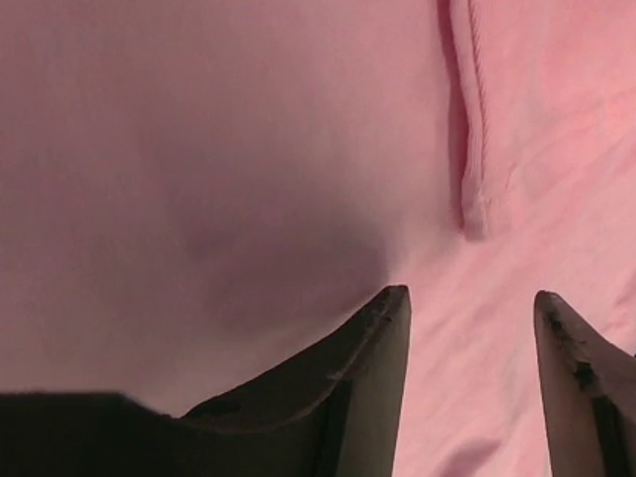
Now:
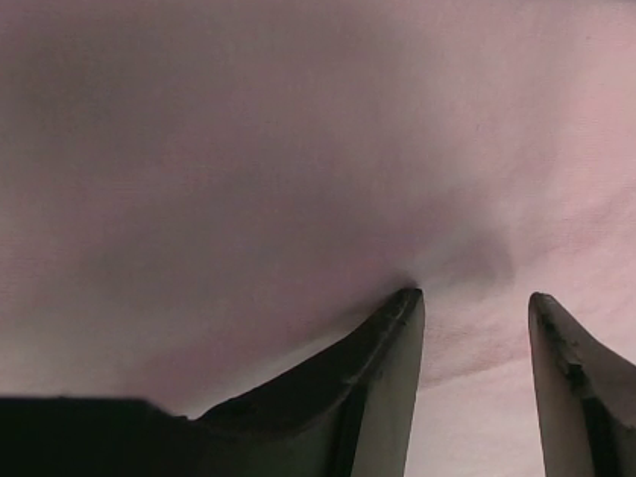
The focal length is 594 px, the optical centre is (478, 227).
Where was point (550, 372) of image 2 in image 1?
on the gripper
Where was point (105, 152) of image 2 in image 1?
out of view
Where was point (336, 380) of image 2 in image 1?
on the gripper
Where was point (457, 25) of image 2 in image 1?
out of view
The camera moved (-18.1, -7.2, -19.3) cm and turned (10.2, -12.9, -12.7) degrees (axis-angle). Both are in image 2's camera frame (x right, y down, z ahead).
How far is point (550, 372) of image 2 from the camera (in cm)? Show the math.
Same point in image 1: it moves with the camera, so can't triangulate
Depth ~ 11.2 cm
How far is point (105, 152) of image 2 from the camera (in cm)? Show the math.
Same point in image 1: out of view, so can't triangulate
Depth ~ 10.1 cm
